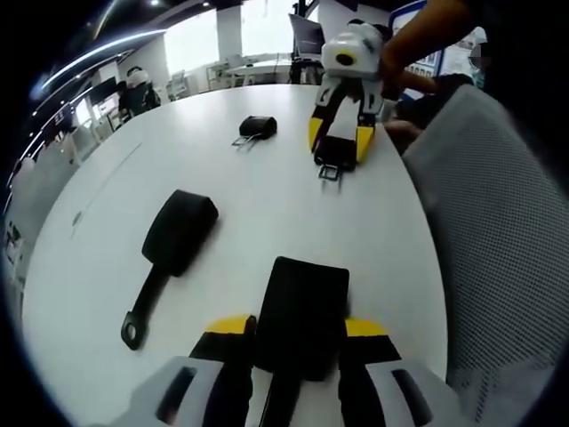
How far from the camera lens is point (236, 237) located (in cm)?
16.2

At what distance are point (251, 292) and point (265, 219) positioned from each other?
0.069 metres

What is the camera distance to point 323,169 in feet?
0.699

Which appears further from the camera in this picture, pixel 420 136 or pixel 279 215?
pixel 420 136

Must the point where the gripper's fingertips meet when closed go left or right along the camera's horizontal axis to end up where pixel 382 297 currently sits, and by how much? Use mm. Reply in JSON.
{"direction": "right", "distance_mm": 68}

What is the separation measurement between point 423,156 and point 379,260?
18.2cm

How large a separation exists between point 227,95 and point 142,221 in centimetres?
51.9

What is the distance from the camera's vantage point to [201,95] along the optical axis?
21.18 inches

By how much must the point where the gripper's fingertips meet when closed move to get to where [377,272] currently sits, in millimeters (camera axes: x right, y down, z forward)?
(67, -20, 27)

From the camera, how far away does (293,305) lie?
0.323 feet

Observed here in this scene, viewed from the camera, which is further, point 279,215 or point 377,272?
point 279,215

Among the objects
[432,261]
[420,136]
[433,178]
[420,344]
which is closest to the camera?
[420,344]

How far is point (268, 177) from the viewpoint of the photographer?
0.209 metres

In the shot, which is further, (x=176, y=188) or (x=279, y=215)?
(x=176, y=188)

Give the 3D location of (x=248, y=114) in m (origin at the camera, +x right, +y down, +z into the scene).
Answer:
(-0.093, -0.236, 0.337)

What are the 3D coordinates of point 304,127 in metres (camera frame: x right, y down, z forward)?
(0.020, -0.169, 0.290)

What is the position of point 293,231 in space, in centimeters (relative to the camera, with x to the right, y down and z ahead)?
(0.1, 0.4, 16.6)

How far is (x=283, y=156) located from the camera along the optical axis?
23.5 centimetres

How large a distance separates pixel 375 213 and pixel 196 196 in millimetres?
175

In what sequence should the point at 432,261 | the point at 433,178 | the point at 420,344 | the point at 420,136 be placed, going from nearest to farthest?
the point at 420,344 < the point at 432,261 < the point at 433,178 < the point at 420,136

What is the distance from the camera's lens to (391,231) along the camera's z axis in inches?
6.56

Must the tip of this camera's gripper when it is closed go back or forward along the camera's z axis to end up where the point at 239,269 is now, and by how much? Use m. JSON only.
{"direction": "forward", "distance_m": 0.029}

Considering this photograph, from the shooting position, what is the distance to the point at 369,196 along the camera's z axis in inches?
7.62

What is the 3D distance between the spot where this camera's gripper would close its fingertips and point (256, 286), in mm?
40

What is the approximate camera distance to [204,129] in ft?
0.998

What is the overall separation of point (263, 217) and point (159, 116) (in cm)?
61.4

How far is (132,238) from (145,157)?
0.204m
